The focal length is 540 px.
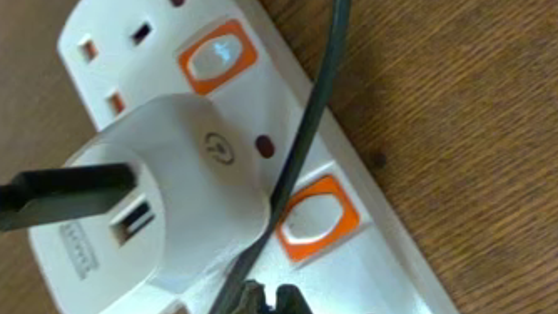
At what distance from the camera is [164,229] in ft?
0.412

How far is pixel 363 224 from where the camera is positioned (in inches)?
5.64

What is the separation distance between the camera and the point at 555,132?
0.137 metres

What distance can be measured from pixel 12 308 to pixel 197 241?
0.174 metres

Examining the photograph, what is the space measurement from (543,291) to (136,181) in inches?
4.19

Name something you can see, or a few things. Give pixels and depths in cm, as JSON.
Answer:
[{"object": "white power strip", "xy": [371, 296], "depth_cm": 14.0}, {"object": "white adapter", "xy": [154, 221], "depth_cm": 12.7}]

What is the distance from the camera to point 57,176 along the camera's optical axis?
0.371 ft

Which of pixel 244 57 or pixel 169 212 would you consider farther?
pixel 244 57

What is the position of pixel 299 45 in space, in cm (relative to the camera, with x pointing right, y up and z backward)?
(0.7, 3.6, -17.1)

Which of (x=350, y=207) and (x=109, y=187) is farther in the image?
(x=350, y=207)

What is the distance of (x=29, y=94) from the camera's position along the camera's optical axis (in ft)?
0.792

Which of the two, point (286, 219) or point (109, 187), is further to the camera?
point (286, 219)

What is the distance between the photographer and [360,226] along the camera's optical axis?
5.64 inches

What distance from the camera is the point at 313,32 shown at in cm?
16.8

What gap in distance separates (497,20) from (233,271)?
9.9 cm

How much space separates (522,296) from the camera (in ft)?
0.476

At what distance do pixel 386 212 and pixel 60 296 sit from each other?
91 millimetres

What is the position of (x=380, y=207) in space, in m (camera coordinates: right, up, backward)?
(0.028, -0.014, -0.151)
